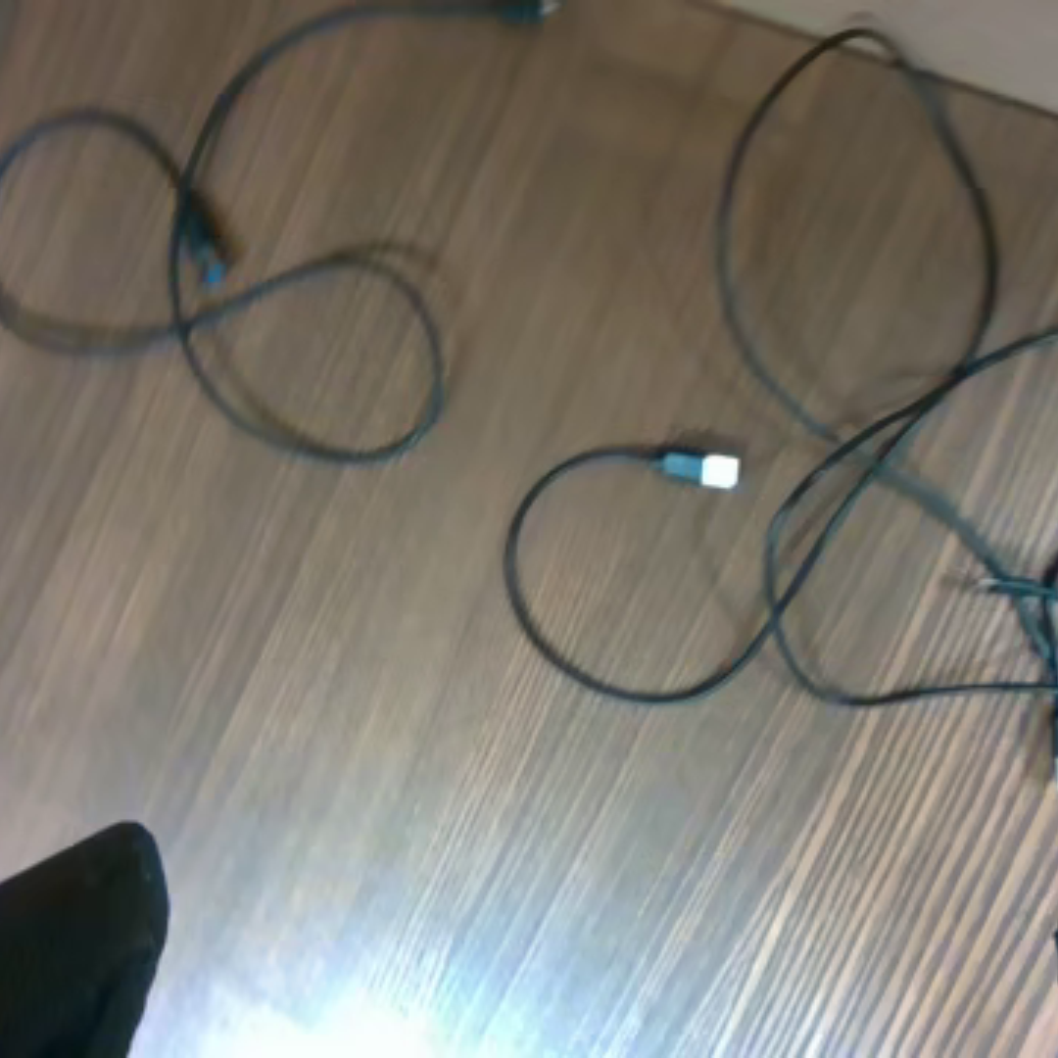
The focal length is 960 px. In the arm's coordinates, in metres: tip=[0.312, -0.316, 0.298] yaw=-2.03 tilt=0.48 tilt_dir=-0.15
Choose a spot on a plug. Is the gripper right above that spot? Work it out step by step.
Plug: at (706, 468)
Spot straight below the gripper: (746, 632)
Offset right in the image ≈ -0.017 m
Offset up in the image ≈ 0.069 m
Image right, in the arm's axes = (cos(yaw), sin(yaw)) = (cos(-2.03), sin(-2.03)) = (-0.443, -0.896)
Image up, in the arm's axes = (-sin(yaw), cos(yaw)) = (0.896, -0.443)
Move = offset right · image right + offset up · image up = -0.017 · (-0.443, -0.896) + 0.069 · (0.896, -0.443) = (0.069, -0.015) m
New position = tip + move = (0.312, -0.316) + (0.069, -0.015) = (0.381, -0.331) m
Length of the move = √(0.069² + (-0.015)²) = 0.071 m
Lined up (within 0.02 m)? 0.071 ≥ 0.02, so no
